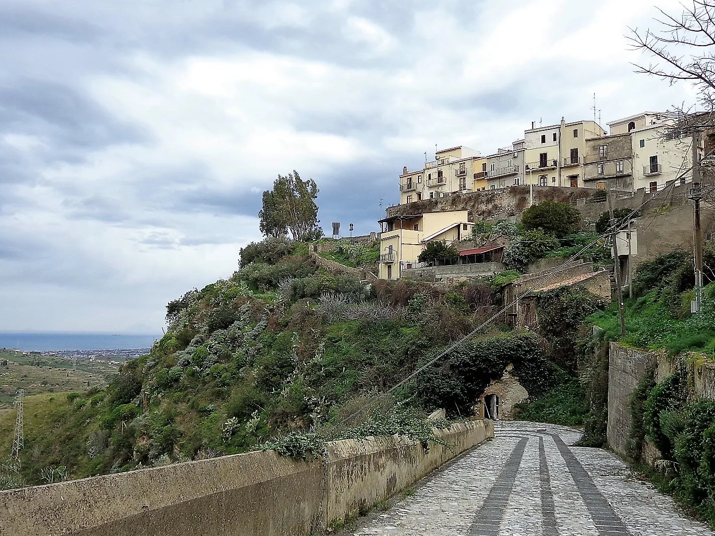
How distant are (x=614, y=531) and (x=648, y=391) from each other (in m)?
6.52

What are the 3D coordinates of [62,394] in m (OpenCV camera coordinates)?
(-24.56, 10.56, 52.66)

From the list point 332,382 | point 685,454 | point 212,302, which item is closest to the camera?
point 685,454

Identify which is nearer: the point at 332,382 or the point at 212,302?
the point at 332,382

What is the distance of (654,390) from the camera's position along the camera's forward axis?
11566 millimetres

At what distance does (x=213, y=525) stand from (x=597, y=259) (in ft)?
117

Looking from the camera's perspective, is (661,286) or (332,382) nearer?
(661,286)

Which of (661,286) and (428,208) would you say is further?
(428,208)

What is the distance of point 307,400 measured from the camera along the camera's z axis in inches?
1271

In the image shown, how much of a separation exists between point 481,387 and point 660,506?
22178 millimetres

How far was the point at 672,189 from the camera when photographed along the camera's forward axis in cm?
3300

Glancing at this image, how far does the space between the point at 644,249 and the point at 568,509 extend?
2533cm

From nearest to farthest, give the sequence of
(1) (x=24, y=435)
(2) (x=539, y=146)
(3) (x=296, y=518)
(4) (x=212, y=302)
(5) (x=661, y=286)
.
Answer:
1. (3) (x=296, y=518)
2. (5) (x=661, y=286)
3. (1) (x=24, y=435)
4. (4) (x=212, y=302)
5. (2) (x=539, y=146)

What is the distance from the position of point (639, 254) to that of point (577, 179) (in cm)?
3322

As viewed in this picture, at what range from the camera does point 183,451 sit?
3036cm

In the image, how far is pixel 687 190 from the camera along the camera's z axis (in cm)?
3059

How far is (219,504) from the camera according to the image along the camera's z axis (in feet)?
13.4

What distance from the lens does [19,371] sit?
77876 millimetres

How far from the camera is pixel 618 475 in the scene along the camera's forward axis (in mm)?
12489

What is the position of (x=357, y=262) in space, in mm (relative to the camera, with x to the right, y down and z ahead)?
(19, -504, 56904)

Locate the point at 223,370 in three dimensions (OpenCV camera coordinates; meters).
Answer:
(-8.08, 6.20, 37.68)

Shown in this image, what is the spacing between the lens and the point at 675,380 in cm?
1093

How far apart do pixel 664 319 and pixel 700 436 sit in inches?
380
